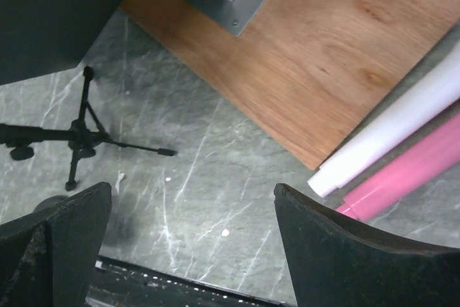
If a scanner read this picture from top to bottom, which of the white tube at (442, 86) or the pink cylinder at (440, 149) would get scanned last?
The pink cylinder
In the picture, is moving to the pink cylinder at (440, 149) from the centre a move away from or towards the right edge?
Towards
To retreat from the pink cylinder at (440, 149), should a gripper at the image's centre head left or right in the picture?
Left
